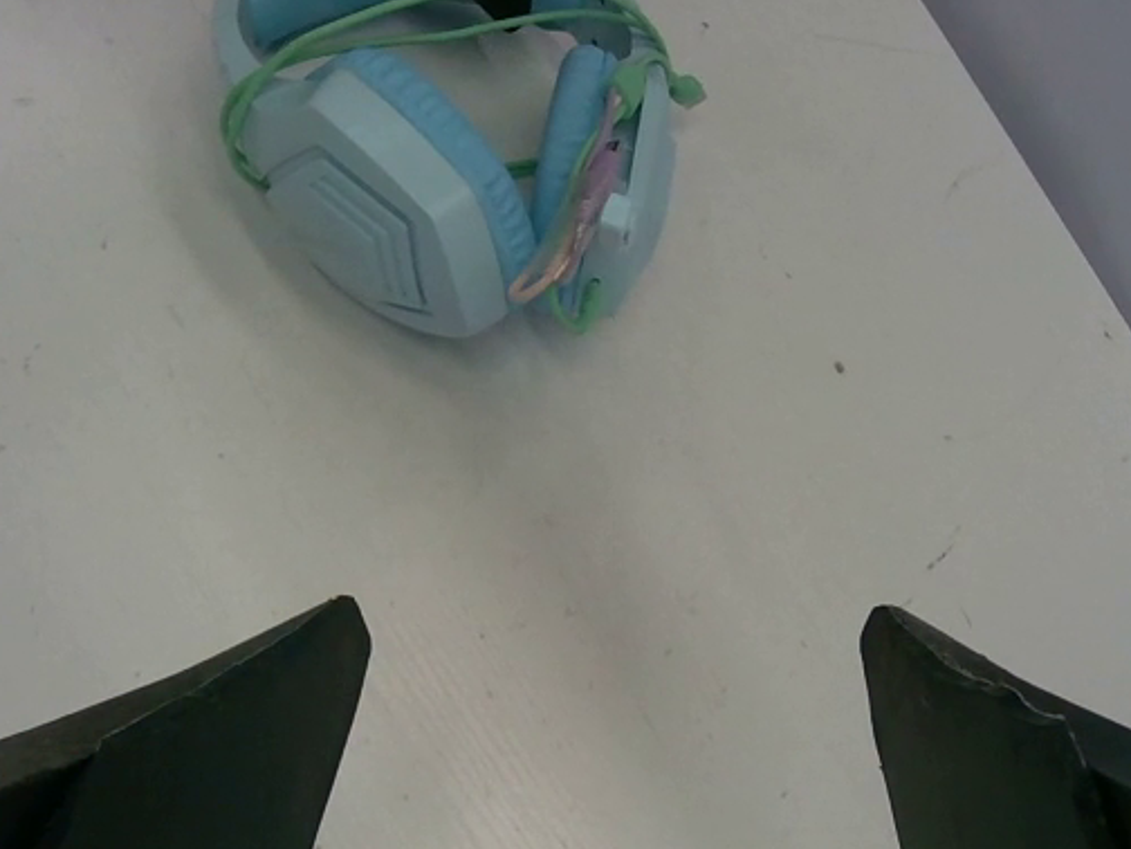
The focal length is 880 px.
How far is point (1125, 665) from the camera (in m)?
0.480
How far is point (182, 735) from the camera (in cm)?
9.3
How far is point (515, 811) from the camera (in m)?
0.347
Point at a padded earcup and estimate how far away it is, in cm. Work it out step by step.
Pixel: (391, 77)
Opposite edges: (371, 49), (530, 259)
Apparent size = sqrt((530 - 371)**2 + (259 - 49)**2) = 263 px
True size ~ 8.6 cm
Depth = focal length * true size / apparent size = 880 * 8.6 / 263 = 28.8 cm
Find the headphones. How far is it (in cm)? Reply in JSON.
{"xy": [387, 185], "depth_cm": 29.0}
